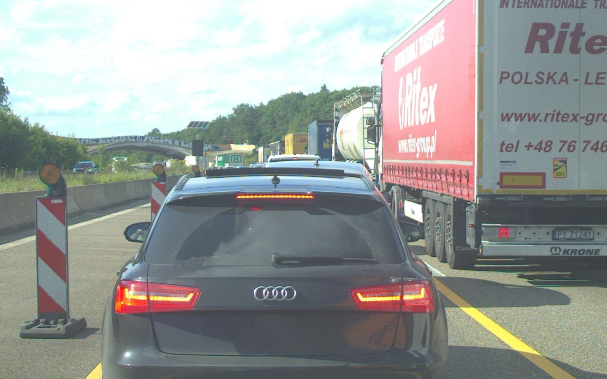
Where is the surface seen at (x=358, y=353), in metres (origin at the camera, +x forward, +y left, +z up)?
(6.38, -0.26, -0.78)

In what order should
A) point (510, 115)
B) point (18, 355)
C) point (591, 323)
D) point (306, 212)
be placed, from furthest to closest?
point (510, 115)
point (591, 323)
point (18, 355)
point (306, 212)

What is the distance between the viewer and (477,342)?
11533 millimetres

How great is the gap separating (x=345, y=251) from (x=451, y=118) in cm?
1355

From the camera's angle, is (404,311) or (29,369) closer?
(404,311)

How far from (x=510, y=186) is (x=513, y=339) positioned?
481cm

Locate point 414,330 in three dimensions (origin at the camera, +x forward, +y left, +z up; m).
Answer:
(6.45, -0.54, -0.67)

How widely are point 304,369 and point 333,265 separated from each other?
860 mm

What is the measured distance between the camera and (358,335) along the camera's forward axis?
6.38 meters

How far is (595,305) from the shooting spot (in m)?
14.6

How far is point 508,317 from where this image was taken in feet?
44.1

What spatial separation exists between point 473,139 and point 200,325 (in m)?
11.6

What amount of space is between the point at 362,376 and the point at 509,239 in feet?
34.1

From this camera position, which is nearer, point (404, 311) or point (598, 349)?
point (404, 311)

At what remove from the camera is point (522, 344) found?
1140cm

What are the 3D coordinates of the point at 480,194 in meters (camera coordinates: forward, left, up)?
(16.55, -2.19, -0.06)

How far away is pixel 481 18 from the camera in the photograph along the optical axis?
54.6ft

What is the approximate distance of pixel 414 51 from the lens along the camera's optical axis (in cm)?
2500

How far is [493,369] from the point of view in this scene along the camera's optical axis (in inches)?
393

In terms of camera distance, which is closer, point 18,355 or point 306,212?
point 306,212

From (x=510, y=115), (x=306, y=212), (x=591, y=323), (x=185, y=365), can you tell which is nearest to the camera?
(x=185, y=365)

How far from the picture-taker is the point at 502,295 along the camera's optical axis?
15.8 meters

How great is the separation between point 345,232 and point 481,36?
1055cm
